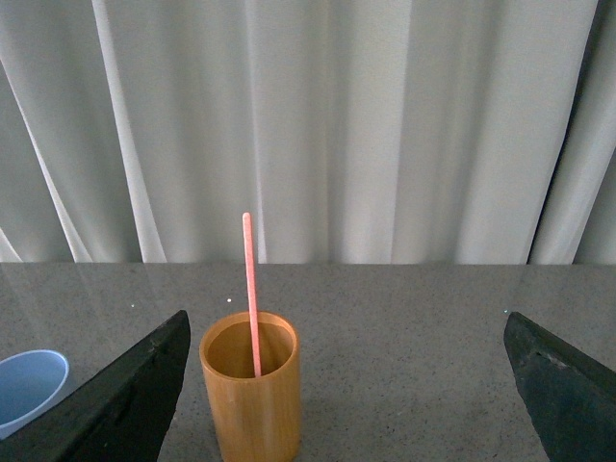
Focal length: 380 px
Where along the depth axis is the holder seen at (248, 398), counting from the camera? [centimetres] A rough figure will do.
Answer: 29 centimetres
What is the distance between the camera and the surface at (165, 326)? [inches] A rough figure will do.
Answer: 4 inches
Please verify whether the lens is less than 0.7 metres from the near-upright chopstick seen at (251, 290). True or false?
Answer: true
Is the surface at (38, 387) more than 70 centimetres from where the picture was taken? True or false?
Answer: false
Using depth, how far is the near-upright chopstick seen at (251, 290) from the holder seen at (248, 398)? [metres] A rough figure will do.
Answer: 0.09 metres
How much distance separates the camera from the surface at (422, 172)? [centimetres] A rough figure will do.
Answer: 57 centimetres
